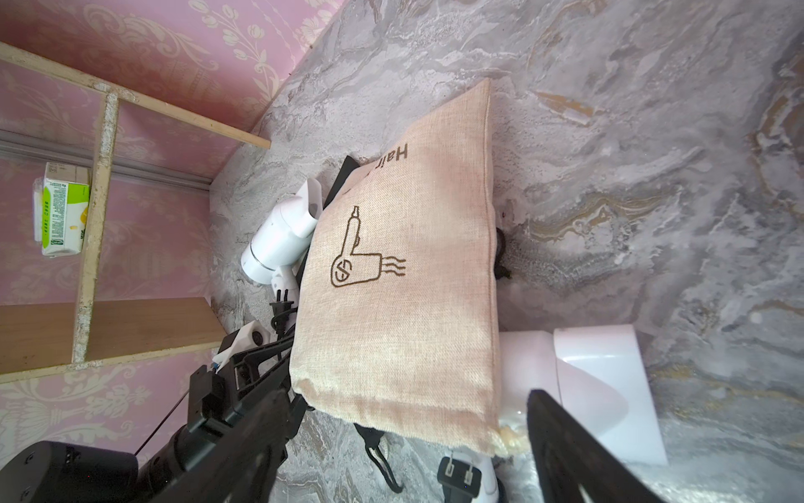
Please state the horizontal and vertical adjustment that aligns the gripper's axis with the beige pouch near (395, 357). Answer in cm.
left: 0.6 cm; down: 5.3 cm
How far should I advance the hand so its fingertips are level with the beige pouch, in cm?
about 7.1 cm
